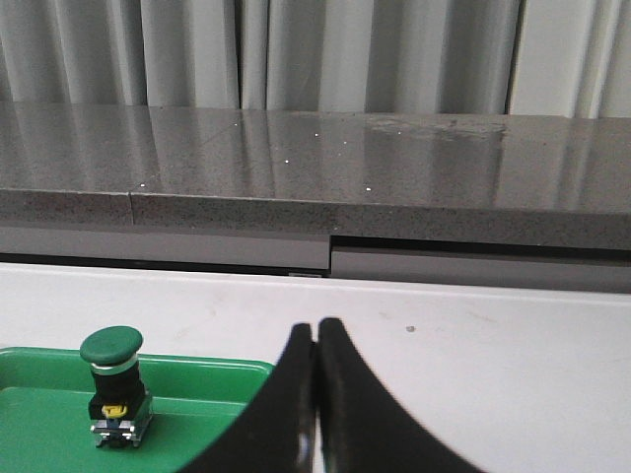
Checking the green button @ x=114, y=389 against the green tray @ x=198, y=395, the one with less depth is the green button.
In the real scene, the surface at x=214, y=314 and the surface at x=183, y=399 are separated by 12.1 cm, point to point.
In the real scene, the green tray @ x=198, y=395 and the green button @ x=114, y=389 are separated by 7.8 cm, point to point.
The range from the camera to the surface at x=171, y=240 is 57.3 cm.
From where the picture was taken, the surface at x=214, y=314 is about 49.2 cm away.
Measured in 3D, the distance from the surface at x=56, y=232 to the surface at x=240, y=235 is 22.0 cm.
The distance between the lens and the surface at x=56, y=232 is 57.9 cm.
